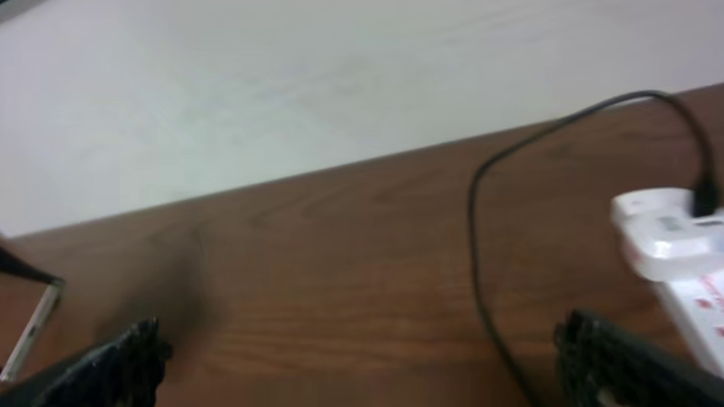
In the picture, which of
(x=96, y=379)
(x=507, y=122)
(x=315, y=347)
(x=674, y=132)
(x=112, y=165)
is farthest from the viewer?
(x=112, y=165)

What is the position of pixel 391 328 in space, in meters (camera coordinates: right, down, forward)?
(0.026, 0.113, 0.361)

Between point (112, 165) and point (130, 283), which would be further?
point (112, 165)

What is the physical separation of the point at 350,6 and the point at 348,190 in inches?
9.36

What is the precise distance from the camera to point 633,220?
29.9 centimetres

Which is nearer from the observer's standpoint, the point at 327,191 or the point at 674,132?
the point at 674,132

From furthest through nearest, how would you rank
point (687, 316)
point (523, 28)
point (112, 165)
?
1. point (112, 165)
2. point (523, 28)
3. point (687, 316)

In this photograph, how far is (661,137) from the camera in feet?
1.44

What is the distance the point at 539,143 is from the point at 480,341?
290 millimetres

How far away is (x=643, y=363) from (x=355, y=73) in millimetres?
519

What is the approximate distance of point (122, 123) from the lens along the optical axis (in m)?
0.64

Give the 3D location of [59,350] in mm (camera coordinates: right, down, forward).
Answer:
(-394, 192, 506)

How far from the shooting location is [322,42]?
0.53m

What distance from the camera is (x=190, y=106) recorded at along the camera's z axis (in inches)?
23.73

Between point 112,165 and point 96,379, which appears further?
point 112,165

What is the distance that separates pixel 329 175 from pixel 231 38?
0.775 feet

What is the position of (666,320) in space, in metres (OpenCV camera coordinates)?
(0.216, 0.083, 0.285)

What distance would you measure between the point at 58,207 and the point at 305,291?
0.65 metres

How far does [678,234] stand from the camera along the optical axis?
27.5cm

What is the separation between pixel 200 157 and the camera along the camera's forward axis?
2.159ft

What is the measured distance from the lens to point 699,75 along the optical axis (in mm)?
497

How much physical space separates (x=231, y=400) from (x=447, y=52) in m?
0.46

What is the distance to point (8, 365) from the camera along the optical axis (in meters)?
0.29
